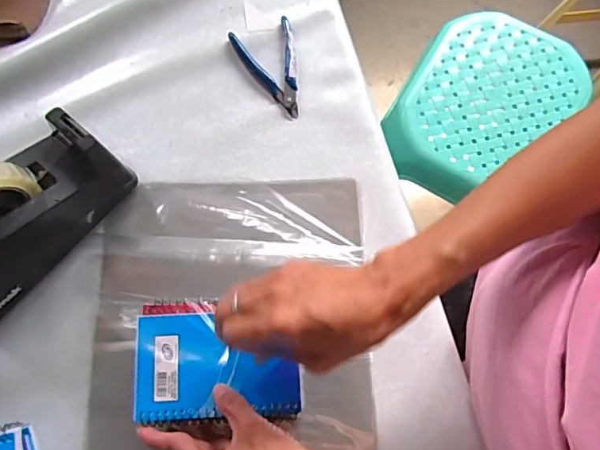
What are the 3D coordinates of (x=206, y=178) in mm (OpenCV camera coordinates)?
(-97, -48, 511)

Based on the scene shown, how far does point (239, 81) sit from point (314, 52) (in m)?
0.092

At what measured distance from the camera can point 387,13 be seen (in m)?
1.572

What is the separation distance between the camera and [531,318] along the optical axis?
0.345 meters

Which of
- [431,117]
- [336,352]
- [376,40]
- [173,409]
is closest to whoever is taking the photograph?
[336,352]

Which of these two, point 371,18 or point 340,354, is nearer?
point 340,354

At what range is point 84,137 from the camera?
426 millimetres

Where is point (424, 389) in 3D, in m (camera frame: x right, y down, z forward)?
(0.112, 0.148, 0.454)

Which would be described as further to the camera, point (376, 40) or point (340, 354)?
point (376, 40)

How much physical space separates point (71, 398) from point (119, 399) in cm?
4.9

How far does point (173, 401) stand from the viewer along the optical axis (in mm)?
397

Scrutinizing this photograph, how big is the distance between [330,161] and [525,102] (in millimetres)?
476

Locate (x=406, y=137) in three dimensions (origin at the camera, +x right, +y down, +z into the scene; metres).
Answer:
(0.171, -0.140, 0.799)

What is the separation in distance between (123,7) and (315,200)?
31.3cm

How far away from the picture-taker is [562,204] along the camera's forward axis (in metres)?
0.320

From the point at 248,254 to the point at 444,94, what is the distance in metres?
0.518

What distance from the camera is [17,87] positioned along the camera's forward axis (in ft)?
1.731

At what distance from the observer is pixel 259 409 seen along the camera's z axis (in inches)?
15.47

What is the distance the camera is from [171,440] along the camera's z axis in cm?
37.2

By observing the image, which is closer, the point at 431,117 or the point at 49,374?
the point at 49,374

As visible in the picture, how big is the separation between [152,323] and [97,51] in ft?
1.053

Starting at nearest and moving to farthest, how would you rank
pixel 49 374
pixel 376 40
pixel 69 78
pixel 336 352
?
pixel 336 352, pixel 49 374, pixel 69 78, pixel 376 40

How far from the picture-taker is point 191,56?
0.554m
